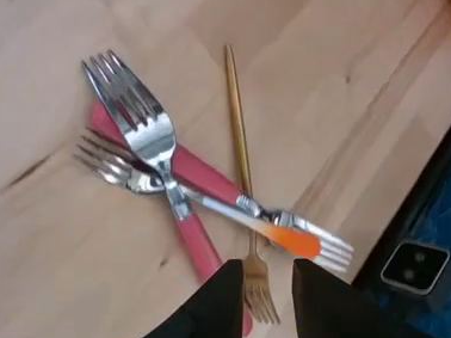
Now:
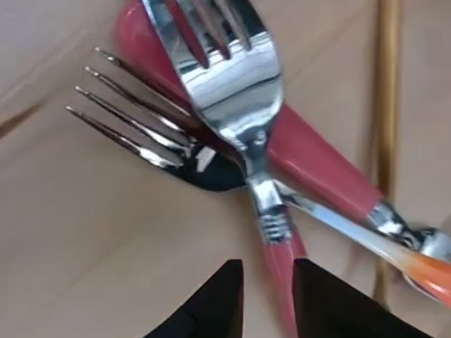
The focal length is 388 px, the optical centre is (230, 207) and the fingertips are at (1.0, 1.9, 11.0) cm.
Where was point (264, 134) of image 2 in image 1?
[170, 161]
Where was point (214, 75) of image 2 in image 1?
[140, 134]
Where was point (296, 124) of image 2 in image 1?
[187, 155]
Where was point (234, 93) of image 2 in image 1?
[152, 142]
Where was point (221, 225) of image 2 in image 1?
[152, 213]
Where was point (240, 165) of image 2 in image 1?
[159, 179]
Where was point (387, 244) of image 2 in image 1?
[254, 220]
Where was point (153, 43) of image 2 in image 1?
[110, 120]
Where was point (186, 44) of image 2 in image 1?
[125, 119]
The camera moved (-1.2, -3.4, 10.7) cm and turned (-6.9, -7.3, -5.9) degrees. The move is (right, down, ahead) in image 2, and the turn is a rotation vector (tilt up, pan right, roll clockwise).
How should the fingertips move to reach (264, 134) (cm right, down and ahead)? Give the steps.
In image 1: (170, 161)
Lens distortion: small
With the camera's turn undone = (170, 161) rotated by (6.9, 7.3, 5.9) degrees = (227, 110)
Disparity in x = 227 - 264 = -37 px
Pixels from centre = 227 - 230 = -3 px
Depth = (focal length × move right - pixels from centre × move ahead) / disparity = (388 × (-1.2) - (-3) × 10.7) / (-37) = (-465.6 - (-32.1)) / (-37) = -433.5 / (-37) = 11.7 cm
Right of the camera = (x - centre x) × depth / focal length = (264 - 230) × 11.7 / 388 = 1.0 cm
Down from the camera = (y - centre y) × depth / focal length = (134 - 207) × 11.7 / 388 = -2.2 cm
Offset = (right, down, depth) - fingertips = (1.0, -2.2, 11.7) - (1.0, 1.9, 11.0) = (0.0, -4.1, 0.7) cm
If I closed now, would that point be between the fingertips? no
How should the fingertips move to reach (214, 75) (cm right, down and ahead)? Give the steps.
In image 1: (140, 134)
Lens distortion: small, but the point shifts too little to triangulate reliably
Estimated depth ≈ 10.2 cm
Right of the camera = (x - centre x) × depth / focal length = (214 - 230) × 10.2 / 388 = -0.4 cm
Down from the camera = (y - centre y) × depth / focal length = (75 - 207) × 10.2 / 388 = -3.5 cm
Offset = (right, down, depth) - fingertips = (-0.4, -3.5, 10.2) - (1.0, 1.9, 11.0) = (-1.4, -5.4, -0.8) cm
If I closed now, would that point be between the fingertips? no
